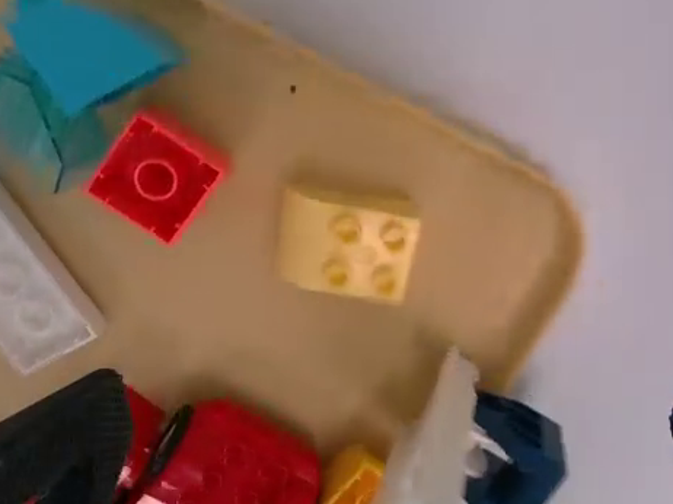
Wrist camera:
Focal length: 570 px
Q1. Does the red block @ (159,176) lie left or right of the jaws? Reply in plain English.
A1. My answer: left.

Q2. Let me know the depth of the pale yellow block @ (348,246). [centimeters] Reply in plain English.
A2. Looks like 19.8 centimetres.

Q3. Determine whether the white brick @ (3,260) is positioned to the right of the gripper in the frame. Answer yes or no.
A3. no

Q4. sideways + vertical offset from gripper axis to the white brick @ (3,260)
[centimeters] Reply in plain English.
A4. You'd move 13.9 centimetres to the left and 3.5 centimetres down.

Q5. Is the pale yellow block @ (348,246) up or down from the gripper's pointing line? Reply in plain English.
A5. It's down in the gripper's frame.

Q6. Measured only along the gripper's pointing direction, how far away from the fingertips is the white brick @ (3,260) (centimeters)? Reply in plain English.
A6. 9.6 centimetres from the fingertips.

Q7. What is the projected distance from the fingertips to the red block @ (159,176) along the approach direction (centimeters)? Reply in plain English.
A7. 9.8 centimetres along the approach axis.

